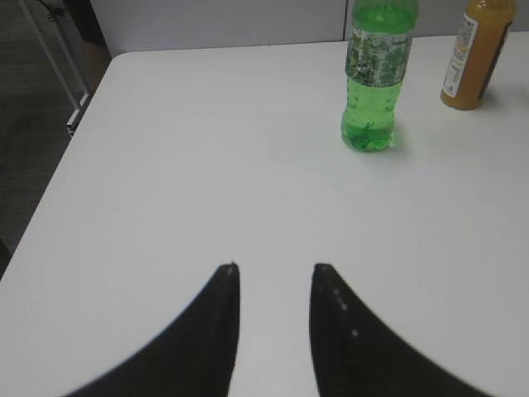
Prompt: A hand sweeping in sideways from the left side of the frame would come level with which one first, the sprite bottle at (383, 22) or the orange juice bottle at (488, 18)?
Response: The sprite bottle.

Prompt: Measuring horizontal pixel position from the image's left edge, is the sprite bottle at (383, 22) nearer to that edge than the orange juice bottle at (488, 18)?
Response: Yes.

